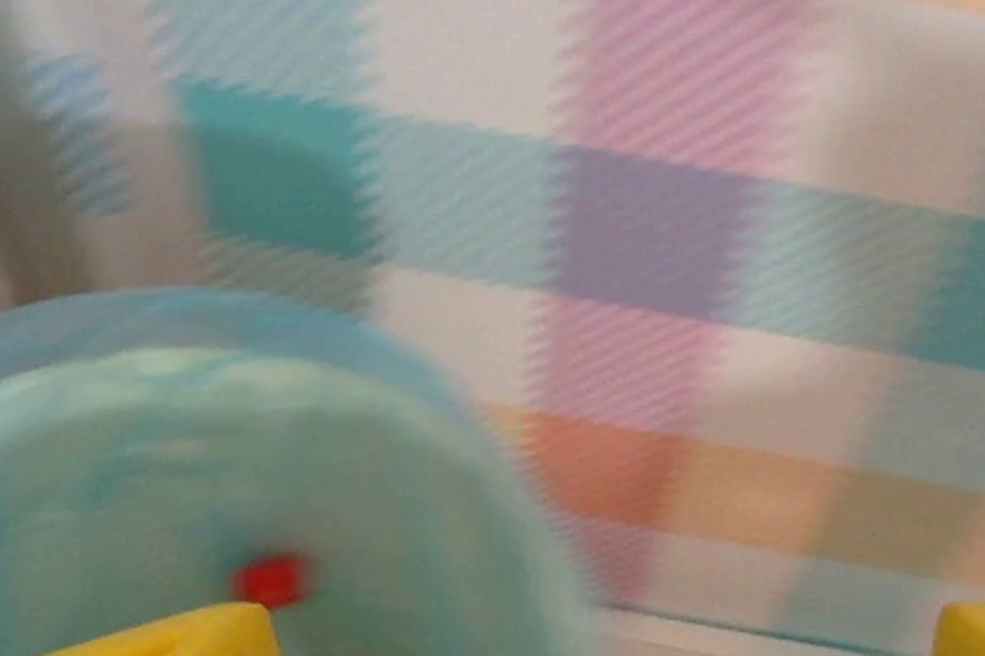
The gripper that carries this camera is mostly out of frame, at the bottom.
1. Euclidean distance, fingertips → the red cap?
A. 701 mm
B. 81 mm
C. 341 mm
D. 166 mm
C
